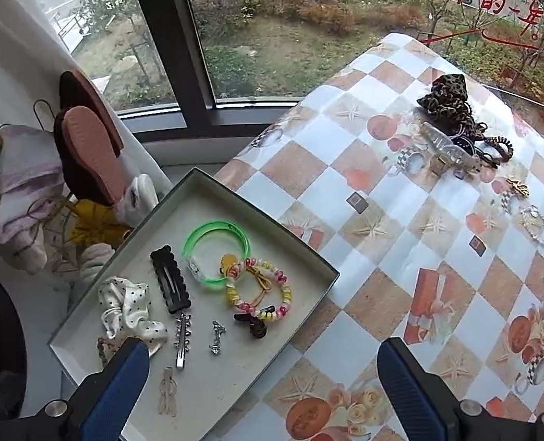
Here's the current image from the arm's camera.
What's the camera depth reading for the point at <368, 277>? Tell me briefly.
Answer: The point at <368, 277> has a depth from the camera of 13.9 inches.
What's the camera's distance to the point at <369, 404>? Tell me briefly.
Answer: The camera sees the point at <369, 404> at a depth of 11.7 inches.
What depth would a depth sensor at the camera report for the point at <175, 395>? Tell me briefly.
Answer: In camera coordinates, the point at <175, 395> has a depth of 11.8 inches.
